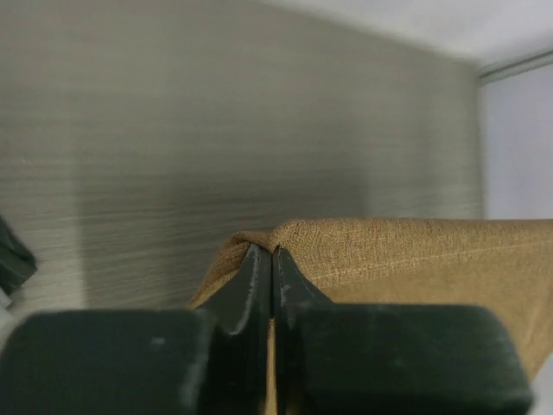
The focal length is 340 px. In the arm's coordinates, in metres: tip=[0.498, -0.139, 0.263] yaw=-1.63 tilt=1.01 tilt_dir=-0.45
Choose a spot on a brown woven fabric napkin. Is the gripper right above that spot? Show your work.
Brown woven fabric napkin: pixel (494, 264)
Going straight down, the gripper lands at: (149, 230)
Offset right in the picture ≈ 0.182 m
Offset up in the picture ≈ -0.019 m
Picture right, in the arm's axes = (cos(yaw), sin(yaw)) = (cos(-1.63), sin(-1.63)) = (-0.059, -0.998)
Picture up, in the arm's axes = (-sin(yaw), cos(yaw)) = (0.998, -0.059)
Move = offset right · picture right + offset up · picture up = 0.182 · (-0.059, -0.998) + (-0.019) · (0.998, -0.059) = (-0.030, -0.181) m
Target = tip + move = (0.498, -0.139) + (-0.030, -0.181) = (0.468, -0.320) m
Distance to move = √((-0.030)² + (-0.181)²) = 0.183 m
Lined up (within 0.02 m)? 0.183 ≥ 0.02, so no
